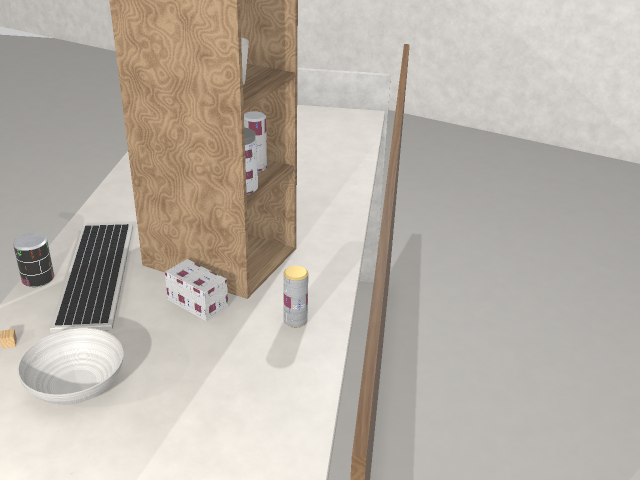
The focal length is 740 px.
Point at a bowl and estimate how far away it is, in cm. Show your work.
Position in the image: (71, 365)
Opposite edges: (17, 366), (120, 366)
Span in the image = 120 − 17 = 103 px
Actual span ≈ 19.1 cm
Distance = focal length × actual span / span in the image = 740 × 19.1 / 103 = 137.2 cm
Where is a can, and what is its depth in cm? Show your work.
Position in the image: (33, 259)
Opposite edges: (28, 233), (39, 286)
Span in the image = √((39 − 28)² + (286 − 233)²) = 54 px
Actual span ≈ 12.5 cm
Distance = focal length × actual span / span in the image = 740 × 12.5 / 54 = 171.3 cm
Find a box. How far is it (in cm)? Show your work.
Position in the image: (196, 289)
Opposite edges: (165, 274), (227, 305)
Span in the image = √((227 − 165)² + (305 − 274)²) = 69 px
Actual span ≈ 15.6 cm
Distance = focal length × actual span / span in the image = 740 × 15.6 / 69 = 167.3 cm
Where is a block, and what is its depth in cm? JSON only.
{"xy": [8, 338], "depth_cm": 154.5}
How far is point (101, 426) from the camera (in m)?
1.376
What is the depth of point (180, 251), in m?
1.744
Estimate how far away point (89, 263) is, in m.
1.805
